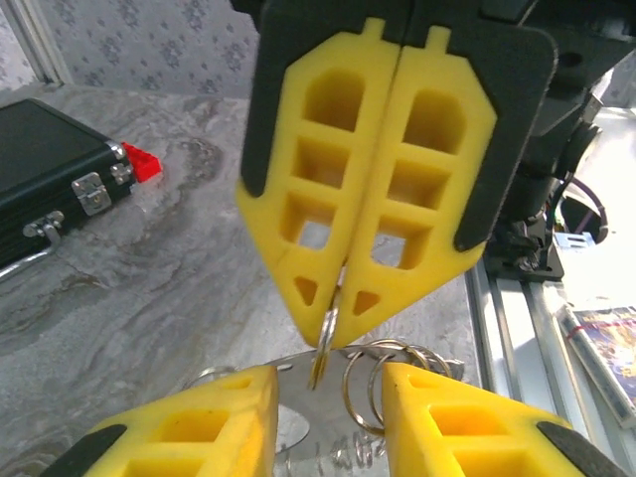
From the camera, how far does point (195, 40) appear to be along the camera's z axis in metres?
0.666

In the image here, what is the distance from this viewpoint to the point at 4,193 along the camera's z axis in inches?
13.32

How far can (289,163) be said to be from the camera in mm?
76

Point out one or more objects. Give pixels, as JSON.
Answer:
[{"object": "keyring", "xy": [324, 350]}, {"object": "flat silver key", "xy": [297, 417]}]

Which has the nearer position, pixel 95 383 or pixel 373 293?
pixel 373 293

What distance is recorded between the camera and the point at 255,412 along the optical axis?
0.069 metres

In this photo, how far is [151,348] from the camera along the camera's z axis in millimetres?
309

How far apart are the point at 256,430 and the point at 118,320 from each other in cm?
30.6

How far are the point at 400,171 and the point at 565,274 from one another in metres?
0.367

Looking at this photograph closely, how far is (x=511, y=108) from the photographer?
0.223 ft

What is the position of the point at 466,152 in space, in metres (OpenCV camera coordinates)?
(0.026, -0.016, 0.071)

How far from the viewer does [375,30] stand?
2.69 inches

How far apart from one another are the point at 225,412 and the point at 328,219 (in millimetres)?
43

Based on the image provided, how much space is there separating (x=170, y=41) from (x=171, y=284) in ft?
1.697

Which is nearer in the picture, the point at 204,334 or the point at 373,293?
the point at 373,293

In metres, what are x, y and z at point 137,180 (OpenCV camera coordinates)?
(-0.221, -0.070, 0.463)

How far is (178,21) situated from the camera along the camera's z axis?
64.9 centimetres

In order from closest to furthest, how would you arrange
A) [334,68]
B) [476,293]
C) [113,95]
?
[334,68] < [476,293] < [113,95]
